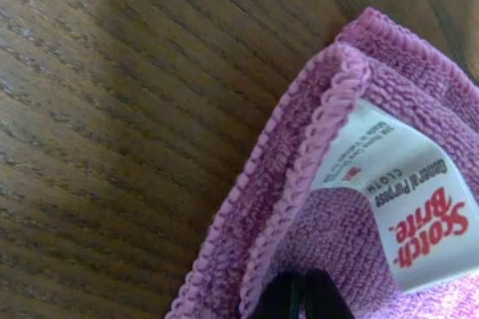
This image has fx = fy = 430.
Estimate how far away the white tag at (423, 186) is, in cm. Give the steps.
Real size: about 2.3 cm
Opposite edges: (377, 228), (452, 161)
Size in the image = sqrt((452 - 377)^2 + (228 - 161)^2) = 101 px
Depth = focal length * real size / size in the image = 430 * 2.3 / 101 = 9.8 cm
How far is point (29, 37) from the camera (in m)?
0.06
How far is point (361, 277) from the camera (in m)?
0.10
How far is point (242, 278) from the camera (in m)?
0.08
